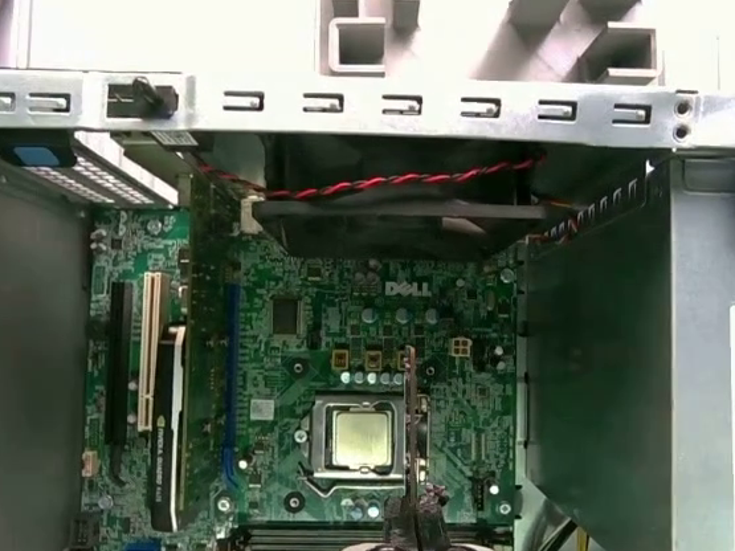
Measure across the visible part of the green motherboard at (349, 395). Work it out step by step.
Actual size ≈ 24.4 cm
Edge pixels: (88, 389), (516, 399)
Size in the image = √((516 - 88)² + (399 - 389)²) = 428 px
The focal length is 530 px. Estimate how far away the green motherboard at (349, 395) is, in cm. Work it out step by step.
Depth = focal length · actual size / size in the image = 530 · 24.4 / 428 = 30.2 cm
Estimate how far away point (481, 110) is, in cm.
14.8
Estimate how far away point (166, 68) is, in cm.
31.5
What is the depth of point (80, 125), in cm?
14.6
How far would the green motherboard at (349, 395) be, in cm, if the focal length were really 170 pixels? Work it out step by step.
Depth = focal length · actual size / size in the image = 170 · 24.4 / 428 = 9.7 cm
